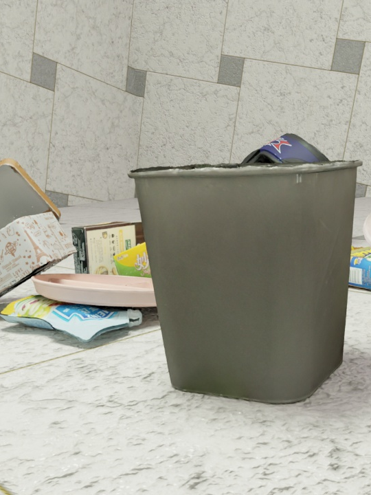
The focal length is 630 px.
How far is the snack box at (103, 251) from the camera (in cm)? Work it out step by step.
Edge pixels: (72, 240), (144, 240)
True size ≈ 12.9 cm
Size in the image = 144 - 72 = 72 px
Depth = focal length · true size / size in the image = 630 · 12.9 / 72 = 112.9 cm
